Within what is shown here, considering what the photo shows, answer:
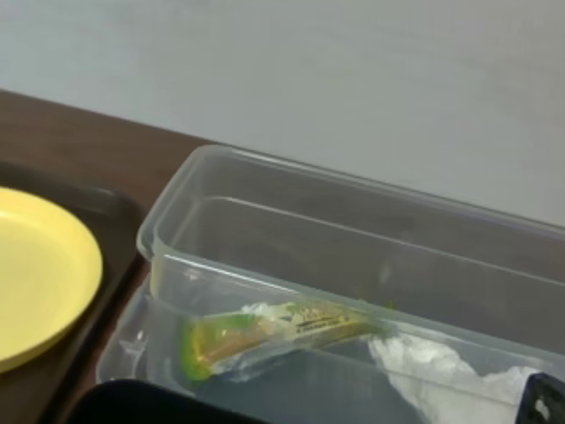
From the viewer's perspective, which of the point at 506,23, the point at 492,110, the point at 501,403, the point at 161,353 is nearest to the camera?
the point at 501,403

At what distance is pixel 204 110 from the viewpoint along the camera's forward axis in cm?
60.5

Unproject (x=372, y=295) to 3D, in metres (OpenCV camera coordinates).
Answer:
(0.061, 0.058, 0.401)

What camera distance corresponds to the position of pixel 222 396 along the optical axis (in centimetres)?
29.8

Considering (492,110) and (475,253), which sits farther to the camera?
(492,110)

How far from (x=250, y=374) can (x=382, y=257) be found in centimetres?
12.9

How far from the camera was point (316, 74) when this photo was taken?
1.891 feet

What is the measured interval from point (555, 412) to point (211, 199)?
28.2 centimetres

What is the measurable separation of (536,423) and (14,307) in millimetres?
308

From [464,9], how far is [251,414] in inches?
16.48

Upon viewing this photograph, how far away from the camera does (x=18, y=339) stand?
30.4cm

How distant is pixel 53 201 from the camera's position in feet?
1.43

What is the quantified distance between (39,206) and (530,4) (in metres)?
0.46

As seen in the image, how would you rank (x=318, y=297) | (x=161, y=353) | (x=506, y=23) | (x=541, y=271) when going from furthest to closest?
1. (x=506, y=23)
2. (x=541, y=271)
3. (x=161, y=353)
4. (x=318, y=297)

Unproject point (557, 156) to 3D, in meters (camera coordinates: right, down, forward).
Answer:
(0.271, -0.055, 0.590)

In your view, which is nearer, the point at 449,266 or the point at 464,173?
the point at 449,266

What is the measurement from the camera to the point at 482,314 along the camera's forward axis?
1.302ft

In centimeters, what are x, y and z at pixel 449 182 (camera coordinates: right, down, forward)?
(17.3, -3.1, 61.4)

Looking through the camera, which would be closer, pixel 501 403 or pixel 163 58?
pixel 501 403

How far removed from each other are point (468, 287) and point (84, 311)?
0.813 feet

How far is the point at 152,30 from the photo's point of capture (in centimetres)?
57.2

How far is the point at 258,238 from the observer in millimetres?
378

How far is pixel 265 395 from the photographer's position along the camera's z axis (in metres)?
0.30
